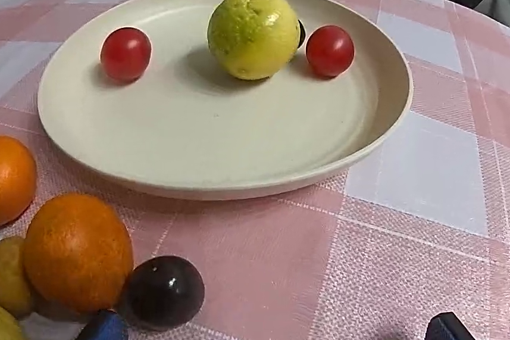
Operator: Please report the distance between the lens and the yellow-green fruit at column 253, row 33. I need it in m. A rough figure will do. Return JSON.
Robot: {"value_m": 0.16}
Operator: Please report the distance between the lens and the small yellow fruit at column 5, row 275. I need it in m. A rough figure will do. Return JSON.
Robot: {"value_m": 0.10}
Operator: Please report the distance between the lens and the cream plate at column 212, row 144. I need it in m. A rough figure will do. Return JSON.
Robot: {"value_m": 0.17}
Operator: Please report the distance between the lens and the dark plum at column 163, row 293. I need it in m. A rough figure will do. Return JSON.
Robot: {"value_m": 0.11}
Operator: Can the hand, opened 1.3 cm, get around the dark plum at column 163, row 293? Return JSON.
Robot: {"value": false}
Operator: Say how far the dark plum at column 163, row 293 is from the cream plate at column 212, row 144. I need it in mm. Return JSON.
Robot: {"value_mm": 83}
